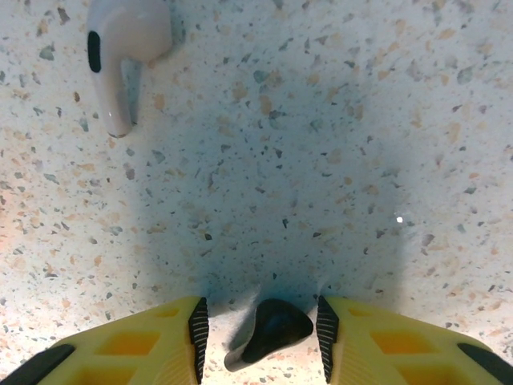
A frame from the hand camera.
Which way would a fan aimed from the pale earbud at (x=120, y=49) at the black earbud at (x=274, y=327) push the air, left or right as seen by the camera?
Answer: Right.
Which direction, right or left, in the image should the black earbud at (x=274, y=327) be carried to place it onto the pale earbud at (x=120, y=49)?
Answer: Left.
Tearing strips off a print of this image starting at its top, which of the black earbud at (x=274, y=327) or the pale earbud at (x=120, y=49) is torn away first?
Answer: The pale earbud.
